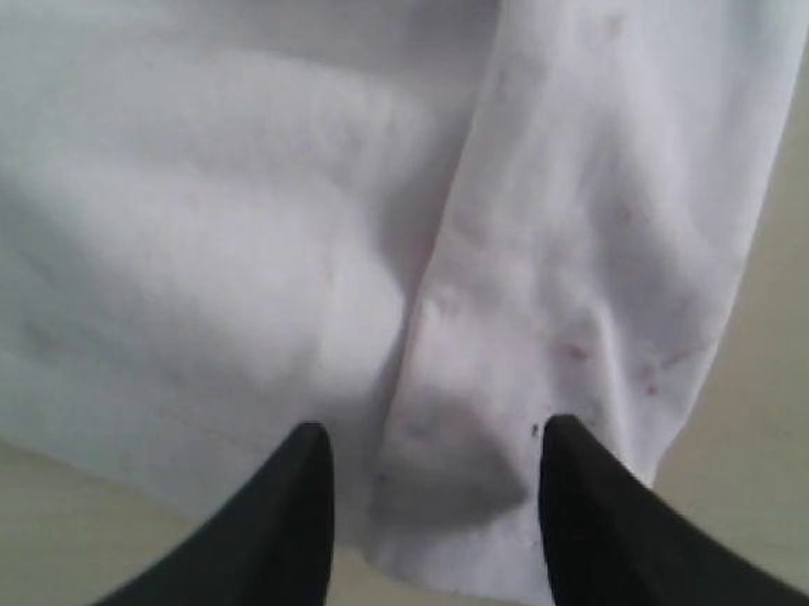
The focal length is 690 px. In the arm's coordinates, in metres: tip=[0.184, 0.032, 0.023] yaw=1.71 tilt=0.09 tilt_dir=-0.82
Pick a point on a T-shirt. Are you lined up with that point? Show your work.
T-shirt: pixel (466, 470)
Going straight down, the gripper lands at: (450, 408)
Gap right in the picture ≈ 0.004 m
Gap up in the picture ≈ -0.014 m
Picture right, in the arm's axes = (cos(yaw), sin(yaw)) = (cos(1.71), sin(1.71)) = (-0.139, 0.990)
Picture up, in the arm's axes = (-sin(yaw), cos(yaw)) = (-0.990, -0.139)
Move = gap right × picture right + gap up × picture up = 0.004 × (-0.139, 0.990) + (-0.014) × (-0.990, -0.139) = (0.013, 0.006) m
Target = tip + move = (0.184, 0.032) + (0.013, 0.006) = (0.197, 0.038) m
Distance to move = √(0.013² + 0.006²) = 0.014 m
Lined up (within 0.02 m)? 0.014 < 0.02, so yes
